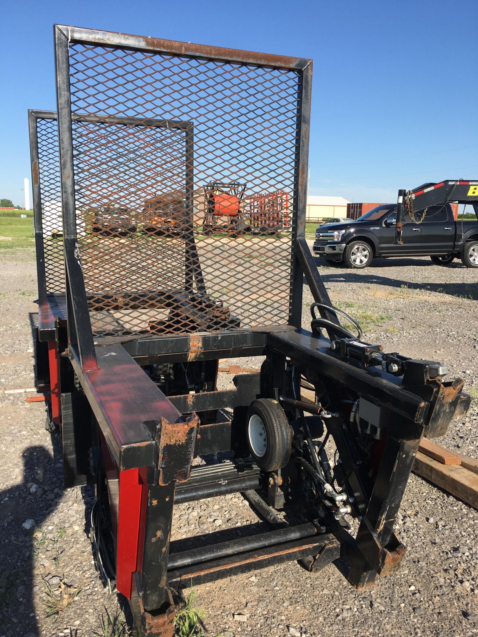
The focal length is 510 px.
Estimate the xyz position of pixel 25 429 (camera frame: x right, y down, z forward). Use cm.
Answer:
(-177, 92, 421)

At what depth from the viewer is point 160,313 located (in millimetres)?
3500

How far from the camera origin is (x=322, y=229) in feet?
52.2

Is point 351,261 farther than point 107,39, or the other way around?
point 351,261

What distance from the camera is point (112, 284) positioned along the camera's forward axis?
2.88 metres

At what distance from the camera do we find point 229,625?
218 cm

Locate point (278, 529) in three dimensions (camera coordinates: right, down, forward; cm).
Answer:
(21, 114, 275)

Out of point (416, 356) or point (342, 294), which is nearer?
point (416, 356)

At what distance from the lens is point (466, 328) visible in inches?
310

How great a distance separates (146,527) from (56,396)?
93.3 inches

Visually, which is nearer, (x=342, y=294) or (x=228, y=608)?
(x=228, y=608)

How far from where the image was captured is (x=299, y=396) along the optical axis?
292 centimetres

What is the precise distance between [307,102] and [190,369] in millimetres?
2198

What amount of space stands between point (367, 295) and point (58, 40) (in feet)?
31.2

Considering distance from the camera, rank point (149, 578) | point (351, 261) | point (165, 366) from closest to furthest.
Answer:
point (149, 578) → point (165, 366) → point (351, 261)

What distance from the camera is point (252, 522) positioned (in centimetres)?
303

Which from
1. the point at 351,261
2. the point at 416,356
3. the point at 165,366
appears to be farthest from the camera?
the point at 351,261

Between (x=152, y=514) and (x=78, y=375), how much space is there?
0.88 meters

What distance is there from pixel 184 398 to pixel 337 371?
1.13 metres

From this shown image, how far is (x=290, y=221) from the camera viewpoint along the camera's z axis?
316cm

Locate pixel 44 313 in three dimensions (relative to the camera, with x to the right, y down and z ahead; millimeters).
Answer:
(-1429, -35, 3725)

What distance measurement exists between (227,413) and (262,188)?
2370mm

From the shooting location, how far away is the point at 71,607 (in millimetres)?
2262
